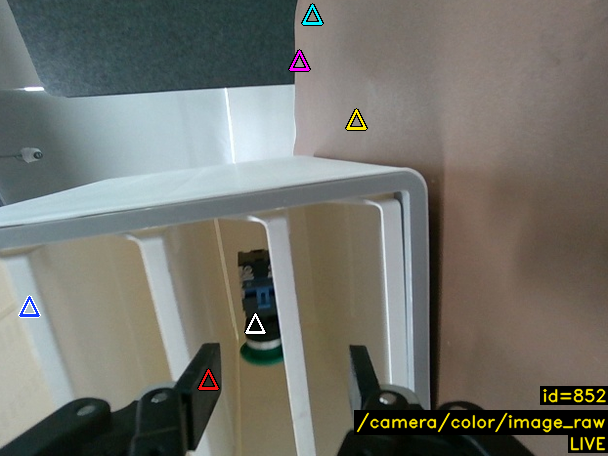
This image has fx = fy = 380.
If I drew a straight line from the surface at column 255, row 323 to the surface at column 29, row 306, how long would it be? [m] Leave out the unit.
0.132
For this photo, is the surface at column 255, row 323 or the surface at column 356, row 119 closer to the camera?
surface at column 255, row 323
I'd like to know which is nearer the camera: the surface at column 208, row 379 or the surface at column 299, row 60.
surface at column 208, row 379
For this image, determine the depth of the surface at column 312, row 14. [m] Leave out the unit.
0.452
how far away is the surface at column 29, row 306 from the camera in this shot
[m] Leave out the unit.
0.195
